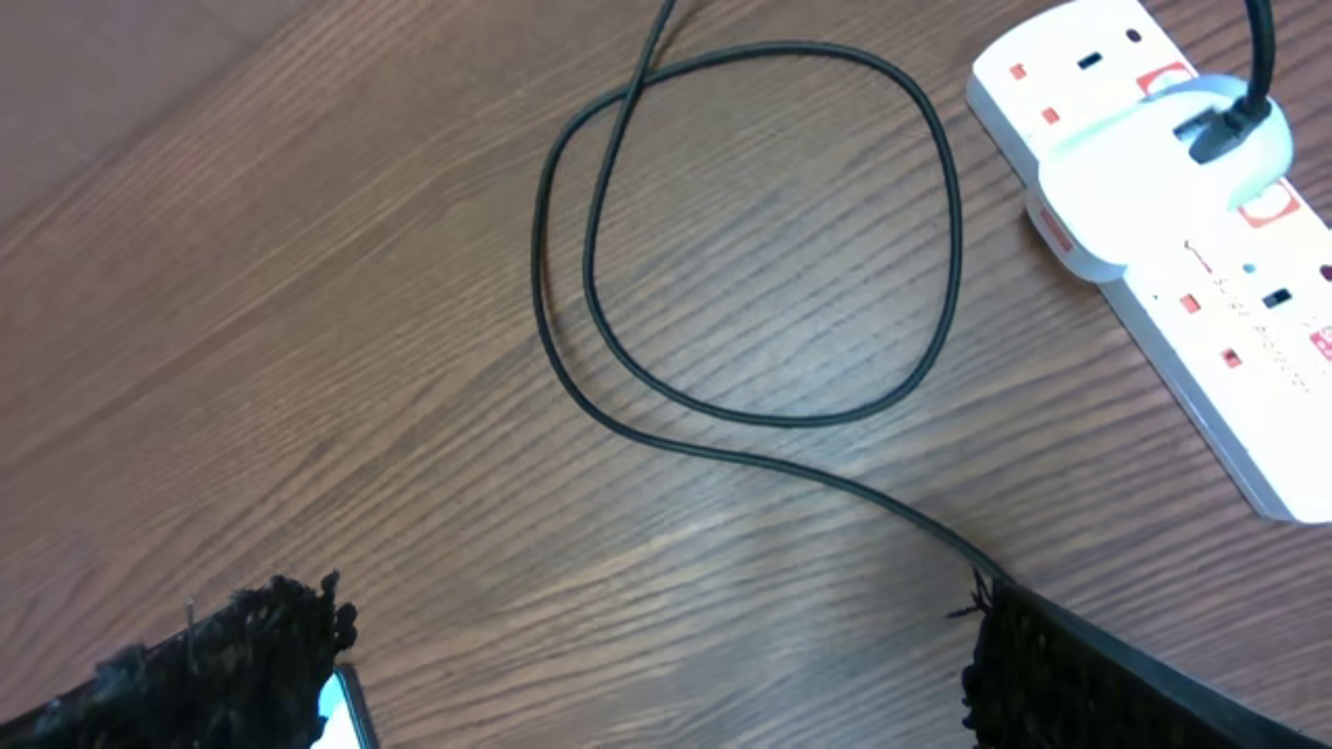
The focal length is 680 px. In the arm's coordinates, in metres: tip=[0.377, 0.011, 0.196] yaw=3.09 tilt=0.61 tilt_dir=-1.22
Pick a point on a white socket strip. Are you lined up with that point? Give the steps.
White socket strip: at (1166, 248)
Spot straight below the gripper: (786, 514)
Gap right in the image ≈ 0.127 m
Gap up in the image ≈ 0.092 m
Image right, in the arm's axes = (cos(yaw), sin(yaw)) = (cos(3.09), sin(3.09)) = (-0.999, 0.052)
Image up, in the arm's axes = (-sin(yaw), cos(yaw)) = (-0.052, -0.999)
Move = gap right × image right + gap up × image up = 0.127 × (-0.999, 0.052) + 0.092 × (-0.052, -0.999) = (-0.132, -0.085) m
New position = tip + move = (0.377, 0.011) + (-0.132, -0.085) = (0.245, -0.074) m
Length of the move = √((-0.132)² + (-0.085)²) = 0.157 m
Lined up (within 0.02 m)? 0.157 ≥ 0.02, so no
